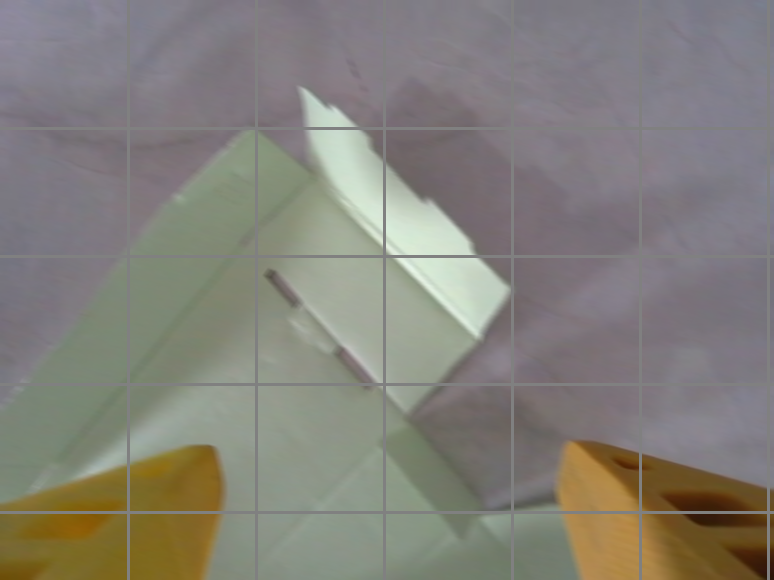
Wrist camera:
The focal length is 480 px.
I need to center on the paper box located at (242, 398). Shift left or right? left
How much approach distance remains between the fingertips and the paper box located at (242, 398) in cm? 9.2 cm
